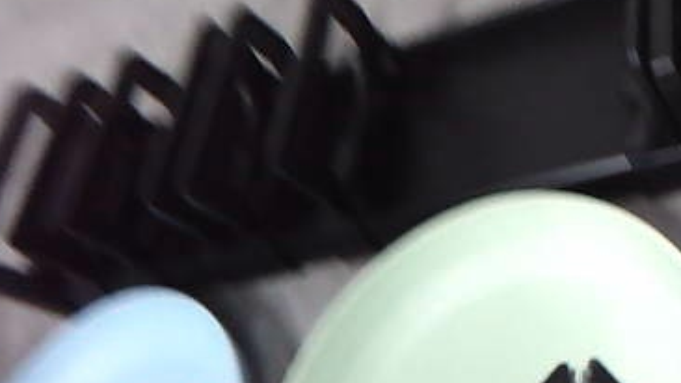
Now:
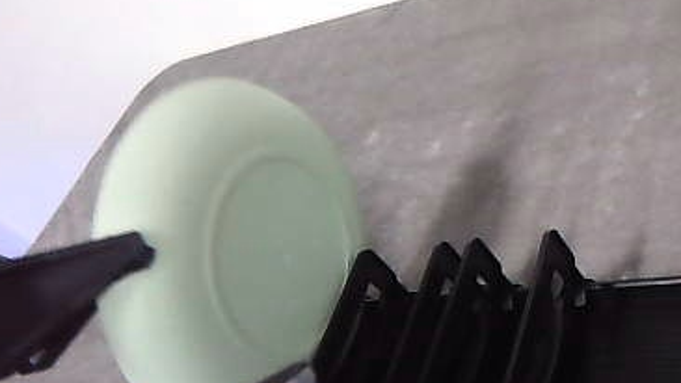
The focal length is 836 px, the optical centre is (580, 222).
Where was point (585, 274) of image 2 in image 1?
[394, 40]
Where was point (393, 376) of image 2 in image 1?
[155, 167]
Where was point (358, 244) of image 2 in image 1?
[117, 45]
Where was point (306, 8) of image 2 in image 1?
out of view
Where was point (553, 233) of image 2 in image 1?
out of view
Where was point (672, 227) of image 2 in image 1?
out of view
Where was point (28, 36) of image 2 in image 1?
out of view
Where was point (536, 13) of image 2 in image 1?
out of view
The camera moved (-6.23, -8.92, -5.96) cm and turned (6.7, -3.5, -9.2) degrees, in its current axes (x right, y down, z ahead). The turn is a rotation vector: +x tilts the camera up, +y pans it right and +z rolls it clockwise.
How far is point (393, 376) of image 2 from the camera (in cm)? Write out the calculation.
Same point in image 1: (155, 167)
Lens distortion: small
Without the rotation = (155, 167) rotated by (-6.7, 3.5, 9.2) degrees = (225, 204)
Parallax in y = 204 - 376 = -172 px
Pixels from centre = 204 - 222 = -18 px
Depth = (focal length * move down - pixels from centre * move ahead) / parallax = (836 * (-8.92) - (-18) * (-5.96)) / (-172) = (-7457.12 - 107.28) / (-172) = -7564.4 / (-172) = 44.0 cm
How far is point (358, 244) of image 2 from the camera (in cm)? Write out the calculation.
Same point in image 1: (117, 45)
Lens distortion: small
Without the rotation = (117, 45) rotated by (-6.7, 3.5, 9.2) degrees = (215, 85)
Parallax in y = 85 - 244 = -159 px
Pixels from centre = 85 - 222 = -137 px
Depth = (focal length * move down - pixels from centre * move ahead) / parallax = (836 * (-8.92) - (-137) * (-5.96)) / (-159) = (-7457.12 - 816.52) / (-159) = -8273.64 / (-159) = 52.0 cm
